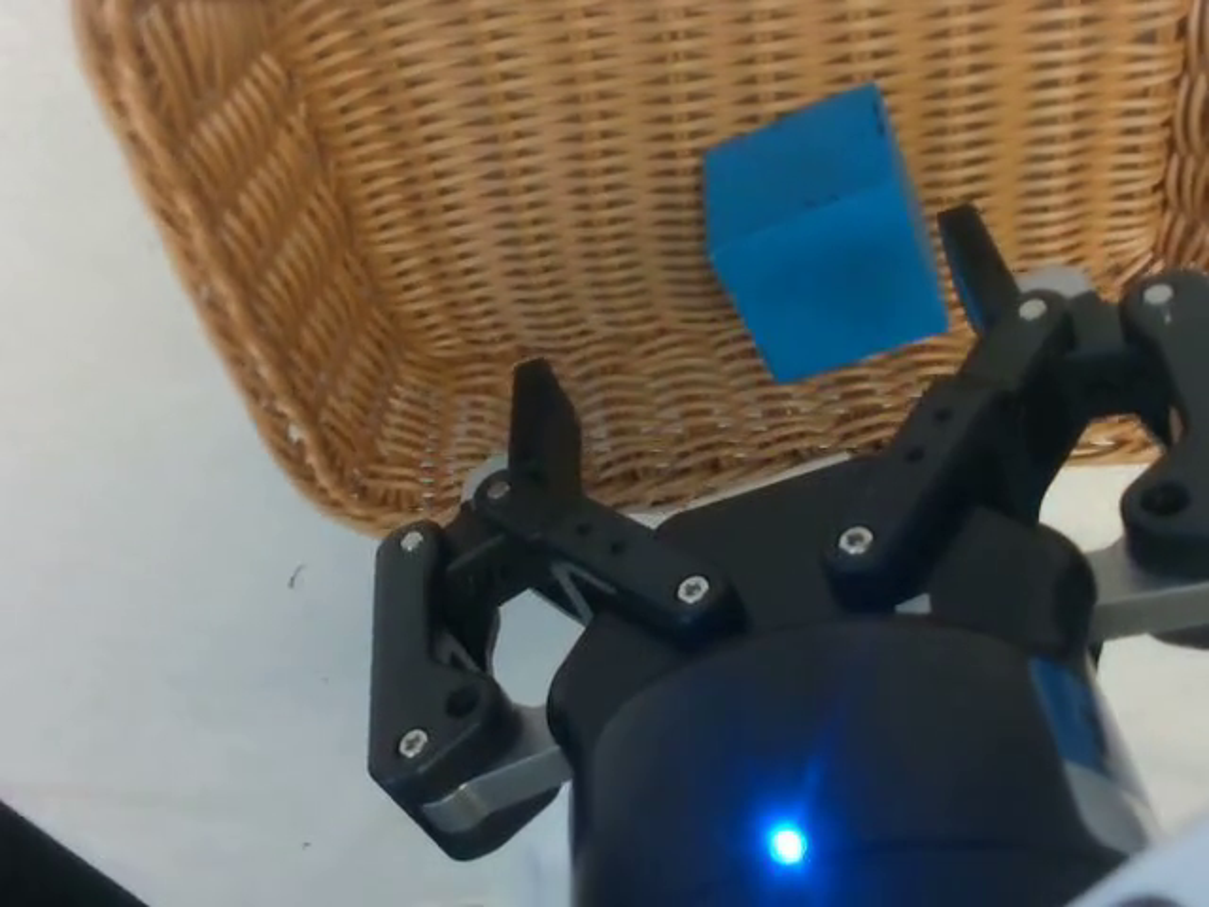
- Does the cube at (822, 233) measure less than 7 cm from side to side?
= Yes.
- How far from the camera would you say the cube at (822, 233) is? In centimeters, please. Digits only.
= 28.8
